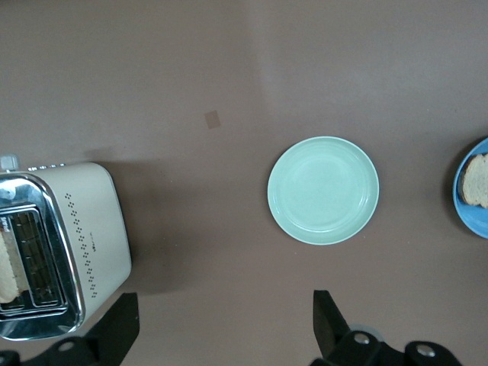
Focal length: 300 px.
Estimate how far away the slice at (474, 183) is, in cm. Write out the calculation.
Actual size ≈ 8.6 cm
Opposite edges: (474, 157), (474, 205)
Size in the image = 205 − 157 = 48 px
Distance from the camera = focal length × actual size ÷ size in the image = 300 × 8.6 ÷ 48 = 53.8 cm
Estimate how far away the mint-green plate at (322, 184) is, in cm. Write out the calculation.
Actual size ≈ 20.0 cm
Opposite edges: (268, 190), (378, 190)
Size in the image = 378 − 268 = 110 px
Distance from the camera = focal length × actual size ÷ size in the image = 300 × 20.0 ÷ 110 = 54.5 cm
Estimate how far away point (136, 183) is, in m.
0.575
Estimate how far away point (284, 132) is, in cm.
54.3
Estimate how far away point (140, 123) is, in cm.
55.5
